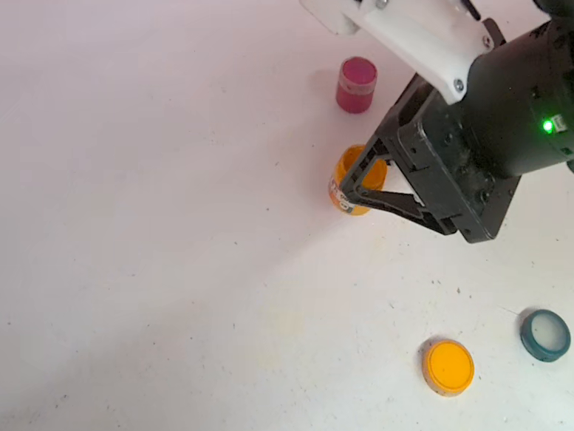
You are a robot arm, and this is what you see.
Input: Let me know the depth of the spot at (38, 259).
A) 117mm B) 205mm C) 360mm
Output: C)
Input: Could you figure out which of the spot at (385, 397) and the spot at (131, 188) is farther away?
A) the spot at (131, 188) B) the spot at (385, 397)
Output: A)
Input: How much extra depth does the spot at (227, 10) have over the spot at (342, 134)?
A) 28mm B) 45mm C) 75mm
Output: C)
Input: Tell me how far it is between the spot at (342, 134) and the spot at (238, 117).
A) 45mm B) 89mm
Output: B)
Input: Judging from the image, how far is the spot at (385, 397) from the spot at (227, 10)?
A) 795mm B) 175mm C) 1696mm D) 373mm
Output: D)
